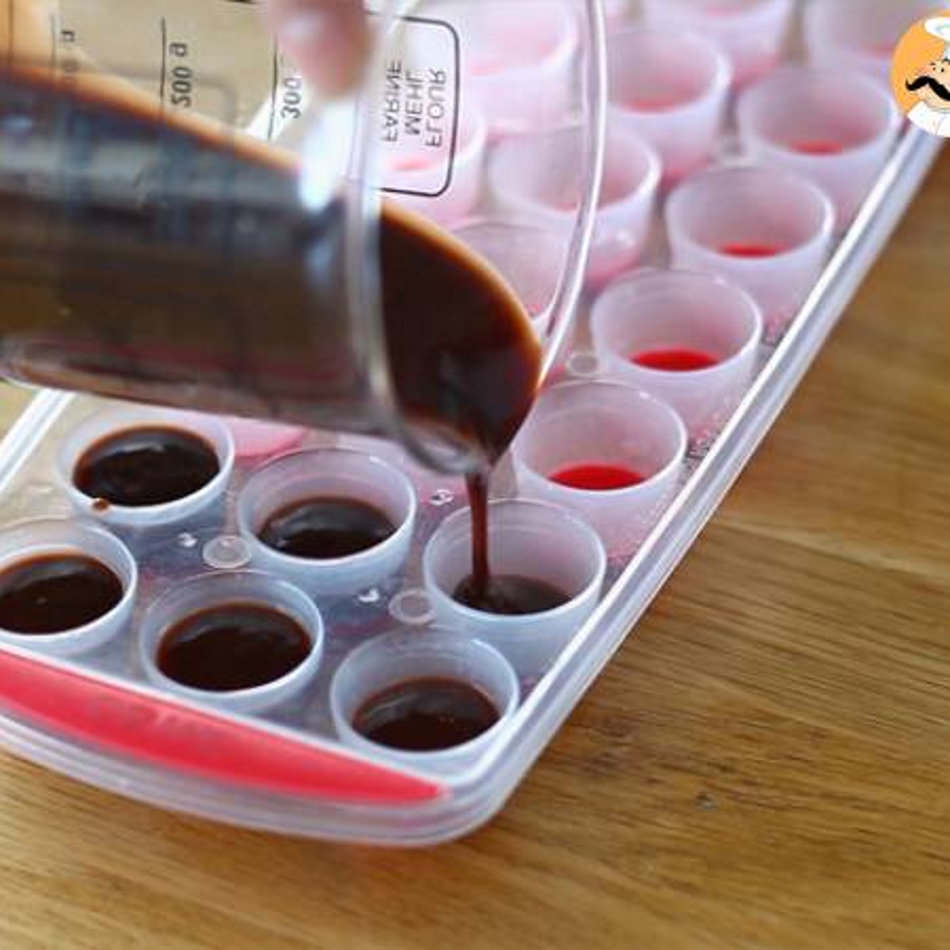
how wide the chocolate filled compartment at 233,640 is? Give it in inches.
About 1.1 inches
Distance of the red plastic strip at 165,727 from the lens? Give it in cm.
About 45.5 centimeters
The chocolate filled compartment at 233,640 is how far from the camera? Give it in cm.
About 47.5 centimeters
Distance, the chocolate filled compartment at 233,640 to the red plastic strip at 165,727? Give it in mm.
About 25 millimeters
